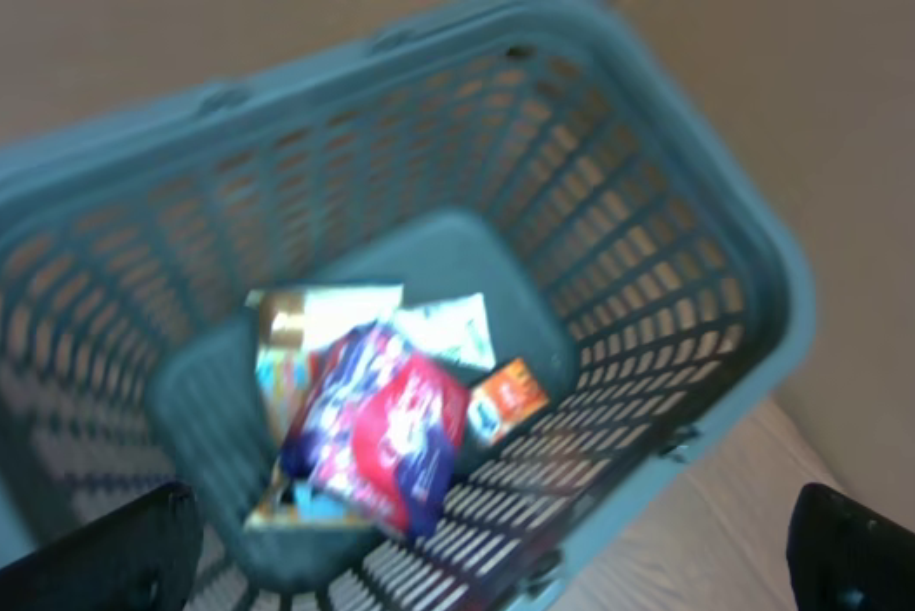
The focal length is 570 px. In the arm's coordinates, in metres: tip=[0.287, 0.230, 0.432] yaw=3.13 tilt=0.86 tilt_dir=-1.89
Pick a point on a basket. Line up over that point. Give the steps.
Basket: pixel (472, 155)
Where the gripper would land: (319, 519)
Gap right in the picture ≈ 0.097 m
Gap up in the picture ≈ 0.309 m
Picture right, in the arm's axes = (cos(yaw), sin(yaw)) = (cos(3.13), sin(3.13)) = (-1.000, 0.012)
Picture up, in the arm's axes = (-sin(yaw), cos(yaw)) = (-0.012, -1.000)
Move = gap right * picture right + gap up * picture up = 0.097 * (-1.000, 0.012) + 0.309 * (-0.012, -1.000) = (-0.101, -0.308) m
New position = tip + move = (0.287, 0.230) + (-0.101, -0.308) = (0.186, -0.078) m
Distance to move = sqrt((-0.101)^2 + (-0.308)^2) = 0.324 m
Lined up before the move (within 0.02 m)? 0.324 >= 0.02, so no
